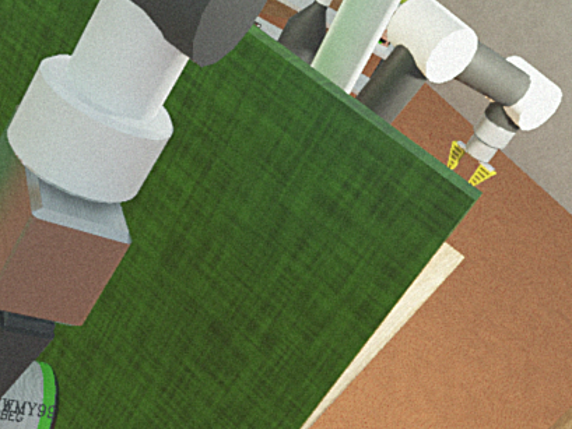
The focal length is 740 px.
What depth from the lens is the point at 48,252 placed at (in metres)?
0.338

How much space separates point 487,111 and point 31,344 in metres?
1.290

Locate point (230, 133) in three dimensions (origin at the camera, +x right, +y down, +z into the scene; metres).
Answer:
(-0.043, -0.062, 0.561)

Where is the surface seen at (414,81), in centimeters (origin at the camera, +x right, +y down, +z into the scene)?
(21.4, -22.1, 123.2)

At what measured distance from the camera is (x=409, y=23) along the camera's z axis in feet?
3.965

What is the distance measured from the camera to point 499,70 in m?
1.336

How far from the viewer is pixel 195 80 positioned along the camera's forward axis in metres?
0.563

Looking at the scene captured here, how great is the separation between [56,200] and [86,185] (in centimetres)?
1.6

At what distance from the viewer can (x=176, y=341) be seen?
643mm

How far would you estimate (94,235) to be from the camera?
342mm

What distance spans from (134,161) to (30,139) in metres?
0.050

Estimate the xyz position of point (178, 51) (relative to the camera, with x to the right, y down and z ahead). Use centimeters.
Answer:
(-5.0, -7.6, 34.0)

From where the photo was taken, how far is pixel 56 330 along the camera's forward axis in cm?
71.7

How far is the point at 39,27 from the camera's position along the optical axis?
627 mm

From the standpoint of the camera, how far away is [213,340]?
2.041ft
